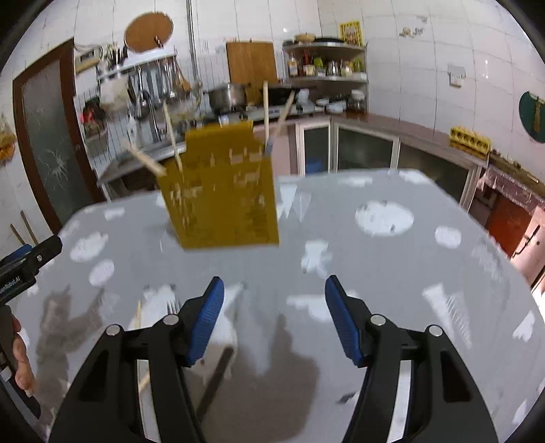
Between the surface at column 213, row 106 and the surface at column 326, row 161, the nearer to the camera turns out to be the surface at column 213, row 106.
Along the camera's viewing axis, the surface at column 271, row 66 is 140.8 centimeters out.
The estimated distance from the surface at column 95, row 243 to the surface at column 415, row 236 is 59.9 centimeters.
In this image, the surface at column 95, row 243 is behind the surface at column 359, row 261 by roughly 7.4 centimeters.
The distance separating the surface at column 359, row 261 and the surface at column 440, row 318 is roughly 13.2 centimeters.
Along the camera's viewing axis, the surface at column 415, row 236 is 27.4 centimeters out.
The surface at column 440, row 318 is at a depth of 16.0 centimeters.
